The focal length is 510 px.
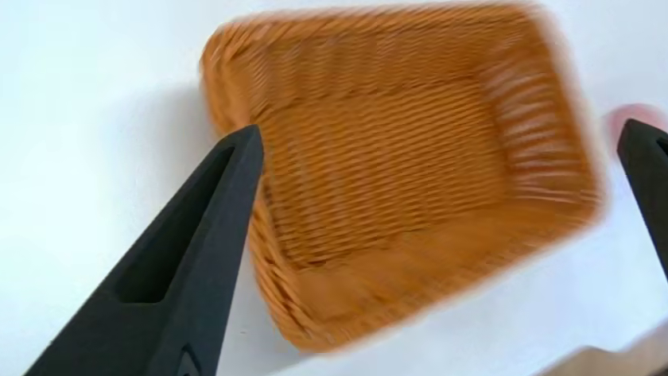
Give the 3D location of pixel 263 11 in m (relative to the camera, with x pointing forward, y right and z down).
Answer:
(0.418, -0.055, -0.142)

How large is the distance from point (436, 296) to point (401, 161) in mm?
136

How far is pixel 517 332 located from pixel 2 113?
424 mm

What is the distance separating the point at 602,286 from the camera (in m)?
0.511

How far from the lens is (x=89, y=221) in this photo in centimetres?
34.5

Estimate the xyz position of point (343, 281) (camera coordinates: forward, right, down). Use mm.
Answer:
(363, 8, 64)

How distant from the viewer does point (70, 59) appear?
1.178 feet

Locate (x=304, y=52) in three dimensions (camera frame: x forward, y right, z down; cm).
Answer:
(34.8, -1.8, -9.1)

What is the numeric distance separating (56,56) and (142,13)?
64 mm

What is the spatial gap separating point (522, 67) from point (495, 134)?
7.1cm

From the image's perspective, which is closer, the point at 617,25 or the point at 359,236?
the point at 359,236

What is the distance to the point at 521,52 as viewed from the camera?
0.430m

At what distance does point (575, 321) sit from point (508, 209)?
0.149 metres

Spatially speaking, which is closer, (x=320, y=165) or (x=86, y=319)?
(x=86, y=319)

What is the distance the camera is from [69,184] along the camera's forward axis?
345 millimetres

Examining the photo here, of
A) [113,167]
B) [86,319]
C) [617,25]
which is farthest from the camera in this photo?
[617,25]

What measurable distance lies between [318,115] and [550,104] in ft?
0.653

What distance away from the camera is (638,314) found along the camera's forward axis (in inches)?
20.62

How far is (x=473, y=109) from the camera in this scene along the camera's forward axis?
47.2 centimetres

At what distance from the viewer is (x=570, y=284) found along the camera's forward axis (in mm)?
494

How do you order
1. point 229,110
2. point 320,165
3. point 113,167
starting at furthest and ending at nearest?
point 320,165 → point 113,167 → point 229,110

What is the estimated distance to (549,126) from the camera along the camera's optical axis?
1.391 ft

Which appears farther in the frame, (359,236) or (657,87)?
(657,87)
